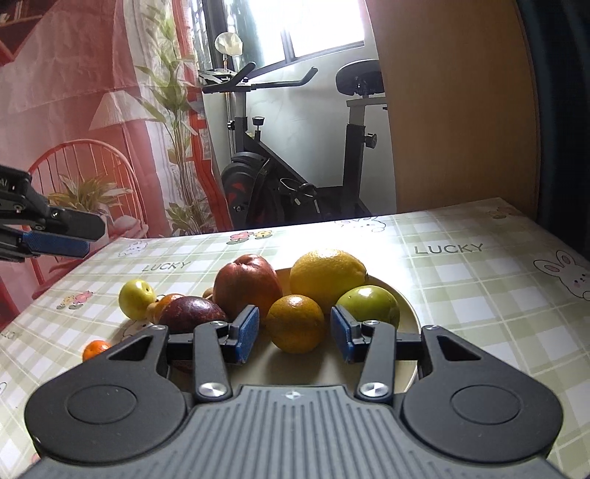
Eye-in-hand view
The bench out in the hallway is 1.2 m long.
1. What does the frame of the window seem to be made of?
The window frame seems to be made of metal.
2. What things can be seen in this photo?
A plate of fruit, a checked tablecloth, an exercise bike, a window, a brown panel, a dark curtain, a printed hanging with a chair and plants on it, and parts of a gripper are in view.
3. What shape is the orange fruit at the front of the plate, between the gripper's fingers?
Round, like a ball
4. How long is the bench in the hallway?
1.2 m
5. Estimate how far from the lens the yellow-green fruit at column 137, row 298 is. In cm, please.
26 centimetres
